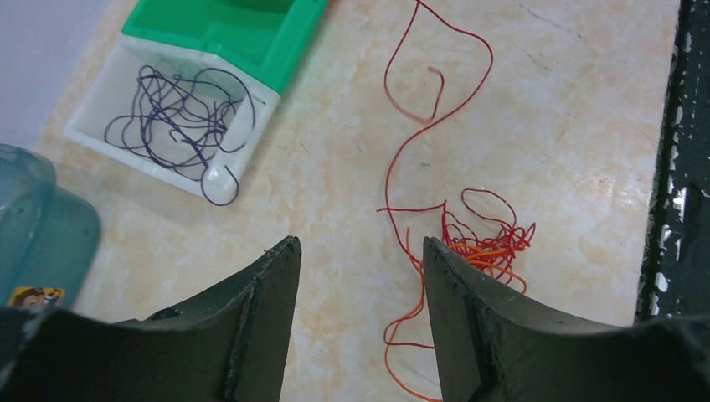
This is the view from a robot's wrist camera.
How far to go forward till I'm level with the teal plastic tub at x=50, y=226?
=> about 0.12 metres
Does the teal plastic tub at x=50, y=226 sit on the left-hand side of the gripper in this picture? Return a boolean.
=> true
